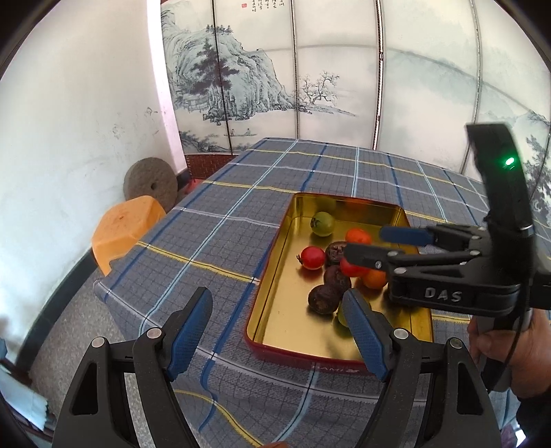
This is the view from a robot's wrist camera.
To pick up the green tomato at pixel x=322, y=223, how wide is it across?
1.4 in

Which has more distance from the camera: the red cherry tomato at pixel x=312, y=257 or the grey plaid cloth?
the red cherry tomato

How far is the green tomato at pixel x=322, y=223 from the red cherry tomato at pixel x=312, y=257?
2.5 in

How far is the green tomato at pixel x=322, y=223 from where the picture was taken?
11.6 in

